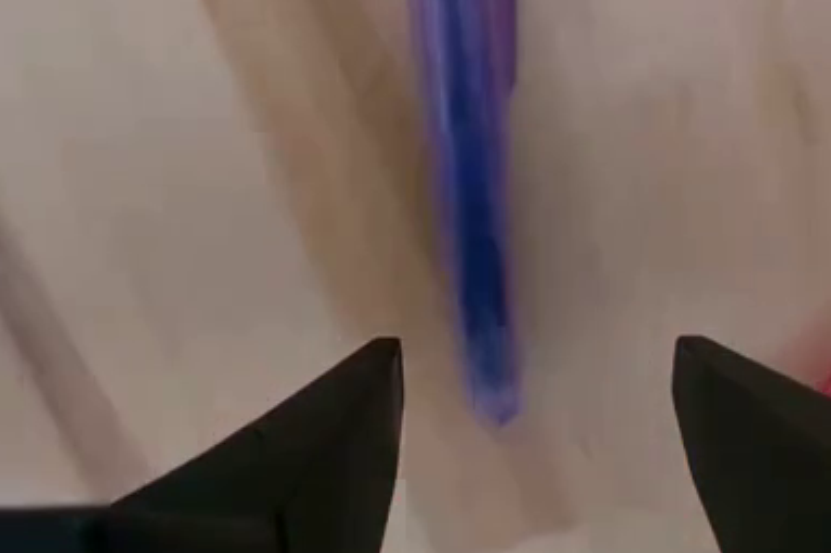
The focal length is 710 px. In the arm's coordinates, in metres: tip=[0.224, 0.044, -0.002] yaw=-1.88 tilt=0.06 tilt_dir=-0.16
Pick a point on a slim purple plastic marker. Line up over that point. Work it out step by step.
Slim purple plastic marker: at (463, 159)
Where the gripper would land: (536, 319)
Error right in the picture: about -0.012 m
Error up in the picture: about 0.032 m
Picture right, in the arm's axes = (cos(yaw), sin(yaw)) = (cos(-1.88), sin(-1.88)) = (-0.304, -0.953)
Picture up, in the arm's axes = (-sin(yaw), cos(yaw)) = (0.953, -0.304)
Move = error right * picture right + error up * picture up = -0.012 * (-0.304, -0.953) + 0.032 * (0.953, -0.304) = (0.034, 0.002) m
New position = tip + move = (0.224, 0.044) + (0.034, 0.002) = (0.258, 0.046) m
Length of the move = sqrt(0.034^2 + 0.002^2) = 0.034 m
Already lined up (within 0.02 m)? 0.034 >= 0.02, so no
